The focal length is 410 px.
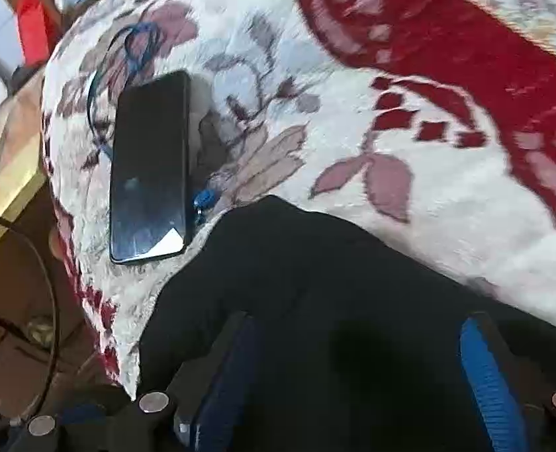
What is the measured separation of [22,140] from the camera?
68.0 centimetres

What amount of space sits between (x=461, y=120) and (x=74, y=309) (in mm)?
699

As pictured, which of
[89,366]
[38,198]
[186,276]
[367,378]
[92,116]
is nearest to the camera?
[367,378]

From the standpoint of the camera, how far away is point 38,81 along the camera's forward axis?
1.054 metres

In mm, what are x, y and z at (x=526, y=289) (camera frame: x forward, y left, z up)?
(156, -109, -29)

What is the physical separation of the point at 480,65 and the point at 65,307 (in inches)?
28.69

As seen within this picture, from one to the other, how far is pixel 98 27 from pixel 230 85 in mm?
236

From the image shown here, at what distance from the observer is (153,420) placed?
0.075 m

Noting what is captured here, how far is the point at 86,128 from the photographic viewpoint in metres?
0.361

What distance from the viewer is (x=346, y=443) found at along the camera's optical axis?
13.3 centimetres

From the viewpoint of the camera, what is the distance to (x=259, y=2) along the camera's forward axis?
1.116ft

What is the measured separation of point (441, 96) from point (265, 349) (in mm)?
218

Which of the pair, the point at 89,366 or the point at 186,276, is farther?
the point at 89,366

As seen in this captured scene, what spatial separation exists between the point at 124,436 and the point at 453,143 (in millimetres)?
236

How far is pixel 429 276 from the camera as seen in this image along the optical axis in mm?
149

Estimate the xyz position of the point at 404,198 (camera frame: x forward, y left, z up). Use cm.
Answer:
(22.2, -7.1, 1.6)

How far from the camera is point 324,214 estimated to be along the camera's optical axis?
0.616ft

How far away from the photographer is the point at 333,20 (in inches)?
12.90

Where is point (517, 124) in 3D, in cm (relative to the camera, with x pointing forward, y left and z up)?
(21.9, -14.8, 6.5)

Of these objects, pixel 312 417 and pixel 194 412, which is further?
pixel 312 417

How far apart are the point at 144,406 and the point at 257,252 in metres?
0.111

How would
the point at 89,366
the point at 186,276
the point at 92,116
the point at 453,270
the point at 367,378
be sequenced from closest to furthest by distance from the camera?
the point at 367,378 < the point at 453,270 < the point at 186,276 < the point at 92,116 < the point at 89,366
